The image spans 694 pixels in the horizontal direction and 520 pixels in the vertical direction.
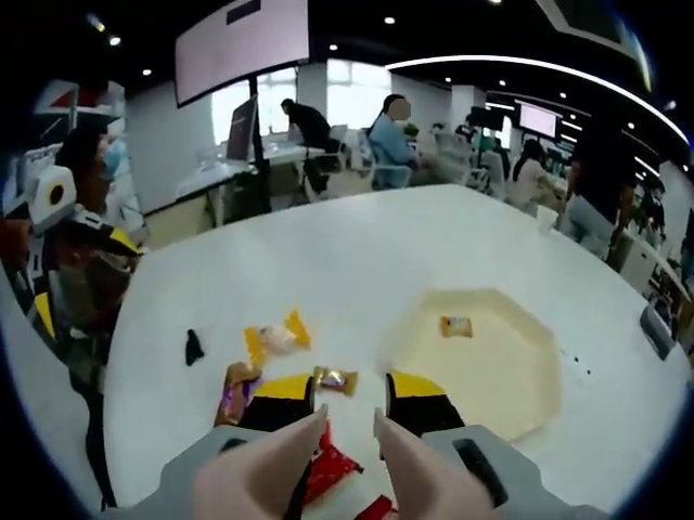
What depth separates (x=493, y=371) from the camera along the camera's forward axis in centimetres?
20.2

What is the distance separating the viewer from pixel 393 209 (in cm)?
59.2

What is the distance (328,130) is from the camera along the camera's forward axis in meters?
2.396

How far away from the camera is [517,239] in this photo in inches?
18.83

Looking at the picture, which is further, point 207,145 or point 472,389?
point 207,145

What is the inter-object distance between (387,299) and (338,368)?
124mm

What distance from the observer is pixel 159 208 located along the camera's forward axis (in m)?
3.120

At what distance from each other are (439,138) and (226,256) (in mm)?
2549

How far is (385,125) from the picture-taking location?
5.008 ft

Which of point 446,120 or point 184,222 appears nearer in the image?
point 184,222

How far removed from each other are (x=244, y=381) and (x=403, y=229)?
42.5 centimetres

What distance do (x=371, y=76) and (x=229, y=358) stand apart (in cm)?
581.5

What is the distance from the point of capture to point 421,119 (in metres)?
4.724

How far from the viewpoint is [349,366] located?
0.225 meters

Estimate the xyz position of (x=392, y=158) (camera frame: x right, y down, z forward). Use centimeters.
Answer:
(31.9, -85.8, 163.2)

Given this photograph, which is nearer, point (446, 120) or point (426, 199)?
point (426, 199)

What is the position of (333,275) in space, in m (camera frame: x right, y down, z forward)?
(-0.027, 0.011, 0.353)

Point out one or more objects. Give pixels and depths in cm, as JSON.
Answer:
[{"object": "beige container", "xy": [489, 352], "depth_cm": 22.3}]
